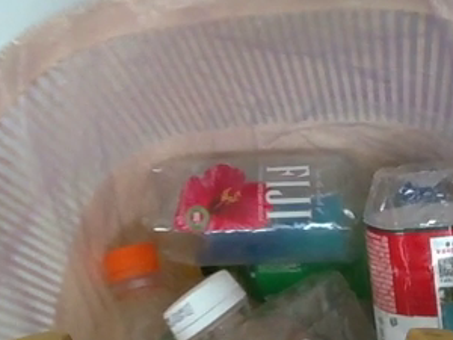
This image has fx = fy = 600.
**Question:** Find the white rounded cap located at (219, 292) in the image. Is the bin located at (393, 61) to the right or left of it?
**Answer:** right

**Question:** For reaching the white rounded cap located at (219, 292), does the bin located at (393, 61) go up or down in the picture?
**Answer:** down

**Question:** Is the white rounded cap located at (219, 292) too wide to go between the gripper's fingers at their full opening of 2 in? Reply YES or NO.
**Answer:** NO

